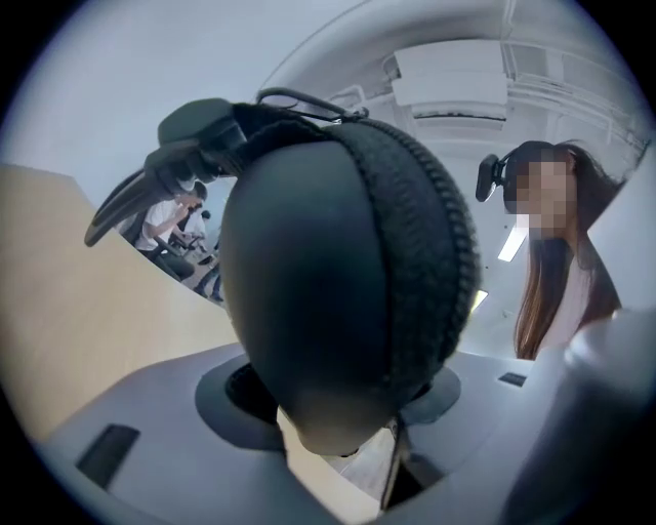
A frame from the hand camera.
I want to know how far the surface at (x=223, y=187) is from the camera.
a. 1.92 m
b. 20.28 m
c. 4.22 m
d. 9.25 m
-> c
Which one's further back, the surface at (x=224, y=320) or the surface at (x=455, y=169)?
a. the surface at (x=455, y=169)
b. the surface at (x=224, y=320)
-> a
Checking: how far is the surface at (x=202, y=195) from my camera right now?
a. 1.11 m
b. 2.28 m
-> a
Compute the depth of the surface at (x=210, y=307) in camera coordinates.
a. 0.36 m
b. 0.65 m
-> b
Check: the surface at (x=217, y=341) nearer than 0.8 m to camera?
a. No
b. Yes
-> b
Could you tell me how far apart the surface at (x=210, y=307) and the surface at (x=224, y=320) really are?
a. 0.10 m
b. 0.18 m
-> a
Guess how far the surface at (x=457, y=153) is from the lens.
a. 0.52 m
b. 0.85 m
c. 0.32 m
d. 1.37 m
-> d
